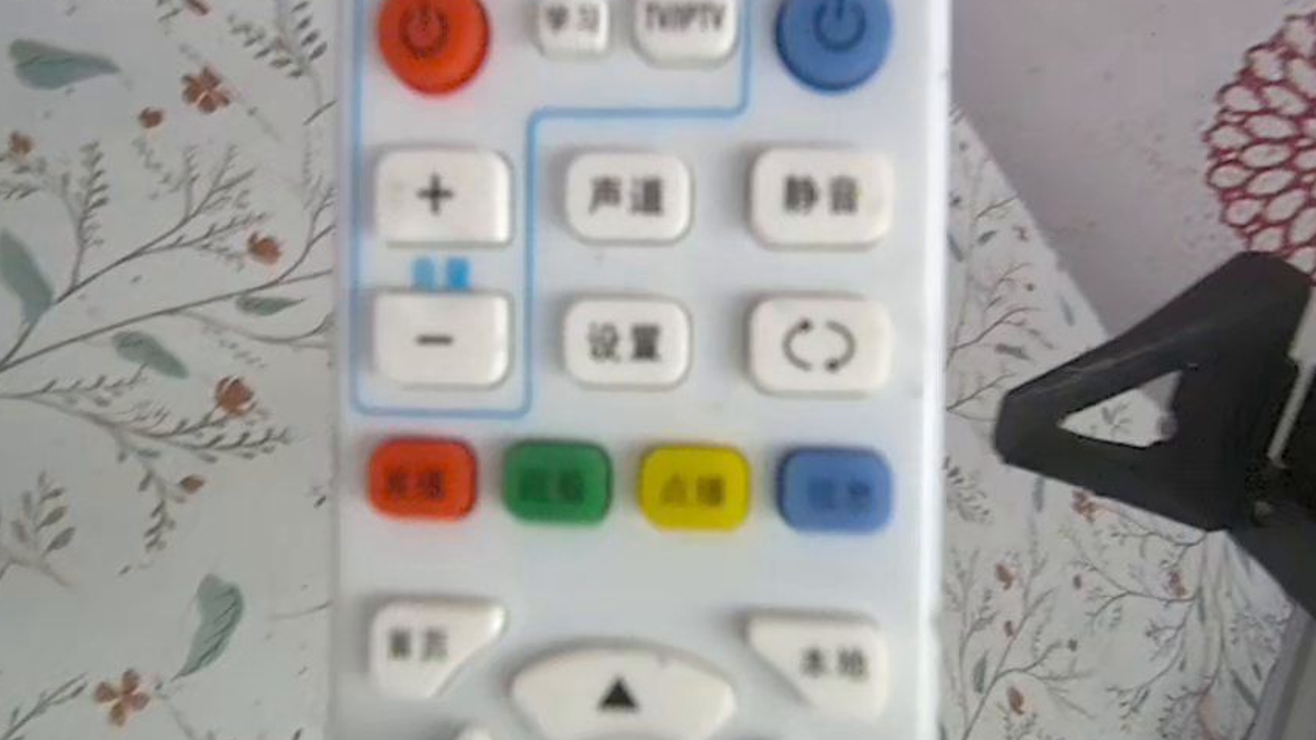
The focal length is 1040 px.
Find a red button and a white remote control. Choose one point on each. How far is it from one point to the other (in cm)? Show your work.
Red button: at (429, 10), depth ≈ 8.2 cm
White remote control: at (646, 93), depth ≈ 8.2 cm
Offset in the image plane ≈ 1.8 cm
Depth offset = 8.2 - 8.2 = 0.0 cm
Total distance = sqrt(offset in the image plane^2 + depth offset^2) = sqrt(1.8^2 + 0.0^2) = 1.8 cm
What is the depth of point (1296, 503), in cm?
24.8
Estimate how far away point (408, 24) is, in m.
0.083
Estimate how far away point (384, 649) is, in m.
0.082
